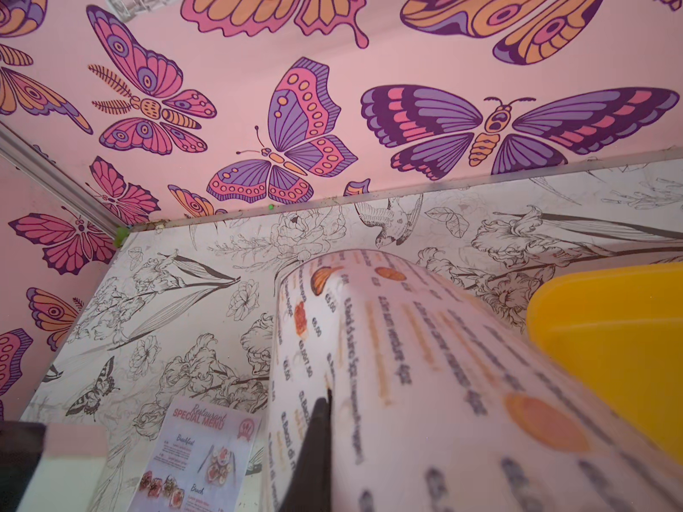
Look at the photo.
**Along the viewing direction, how far away is pixel x=146, y=118? Use millimeters. No need to be exact.**
450 mm

**What depth would a depth sensor at the camera report for pixel x=287, y=210? Use millimeters. No need to be exact.**
556 mm

**Report the depth value at pixel x=17, y=437. Use millimeters. No need to be exact.**
95 mm

**How far is pixel x=112, y=32 from me, looking through this camera? Use millimeters. No need to be exact.**
356 mm

**Of pixel x=478, y=230 and pixel x=270, y=159, which sits deeper in the scene?**
pixel x=270, y=159

